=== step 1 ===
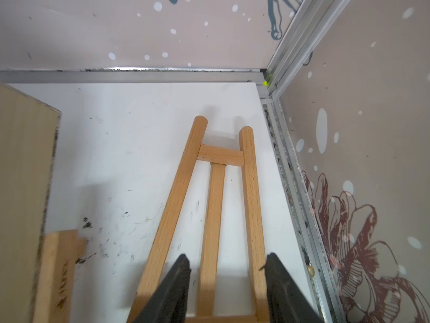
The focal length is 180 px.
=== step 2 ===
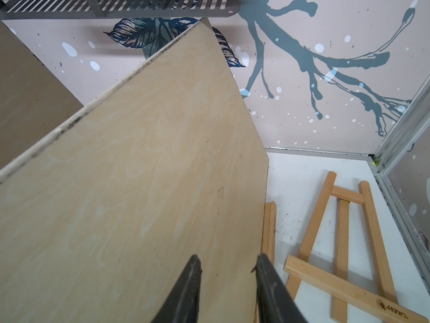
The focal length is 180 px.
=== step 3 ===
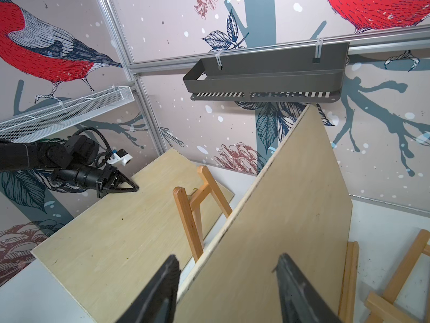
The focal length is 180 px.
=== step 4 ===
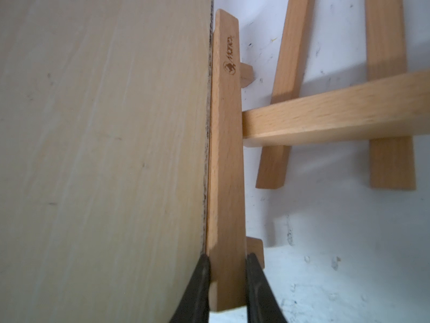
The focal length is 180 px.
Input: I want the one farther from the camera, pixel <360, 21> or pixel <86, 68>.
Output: Pixel <360, 21>
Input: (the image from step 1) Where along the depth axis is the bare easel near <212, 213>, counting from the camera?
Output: About 23.8 cm
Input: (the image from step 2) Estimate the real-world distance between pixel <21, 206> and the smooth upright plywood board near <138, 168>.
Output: About 6.0 cm
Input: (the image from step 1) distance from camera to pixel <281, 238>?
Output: About 25.6 cm
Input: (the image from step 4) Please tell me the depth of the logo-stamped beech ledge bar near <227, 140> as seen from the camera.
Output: About 10.8 cm
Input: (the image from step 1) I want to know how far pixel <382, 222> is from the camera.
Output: About 19.7 cm
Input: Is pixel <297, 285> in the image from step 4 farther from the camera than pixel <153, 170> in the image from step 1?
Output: No
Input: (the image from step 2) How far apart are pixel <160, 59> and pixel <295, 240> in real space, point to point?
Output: About 37.3 cm
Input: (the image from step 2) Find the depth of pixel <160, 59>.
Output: About 17.3 cm
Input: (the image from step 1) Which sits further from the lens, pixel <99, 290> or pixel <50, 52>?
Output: Pixel <50, 52>
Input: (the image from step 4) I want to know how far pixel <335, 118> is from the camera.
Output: About 9.0 cm
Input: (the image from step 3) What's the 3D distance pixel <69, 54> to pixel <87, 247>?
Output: About 60.4 cm
